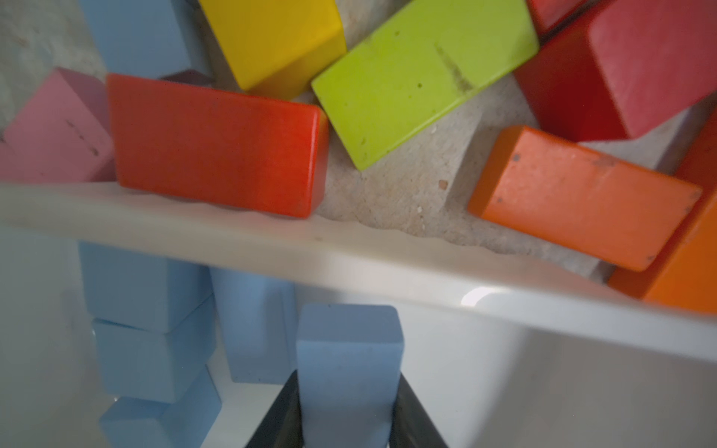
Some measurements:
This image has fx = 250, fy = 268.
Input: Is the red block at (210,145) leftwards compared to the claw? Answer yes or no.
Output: yes
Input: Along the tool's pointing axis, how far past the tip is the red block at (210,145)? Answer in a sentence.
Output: The approach depth from the fingertips to the red block at (210,145) is about 1.0 cm.
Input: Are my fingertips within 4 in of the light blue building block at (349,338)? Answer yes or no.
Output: yes
